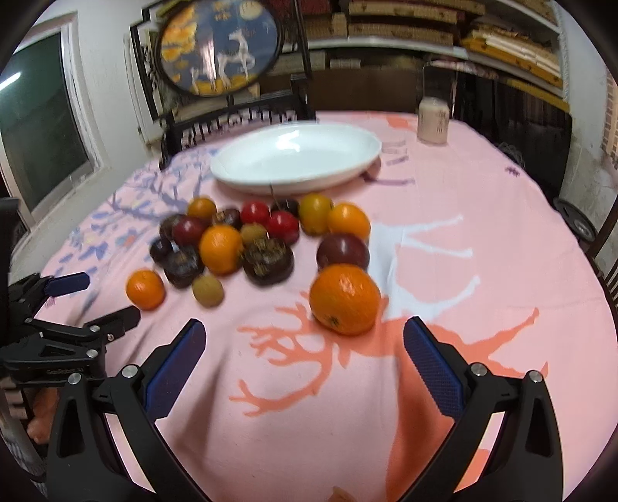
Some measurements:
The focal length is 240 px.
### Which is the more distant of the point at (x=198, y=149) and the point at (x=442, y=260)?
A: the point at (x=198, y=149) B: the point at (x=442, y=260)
A: the point at (x=198, y=149)

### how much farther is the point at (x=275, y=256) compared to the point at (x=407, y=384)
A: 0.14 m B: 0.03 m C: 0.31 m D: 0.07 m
D: 0.07 m

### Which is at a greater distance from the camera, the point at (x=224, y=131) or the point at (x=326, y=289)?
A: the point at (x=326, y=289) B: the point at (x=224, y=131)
B: the point at (x=224, y=131)

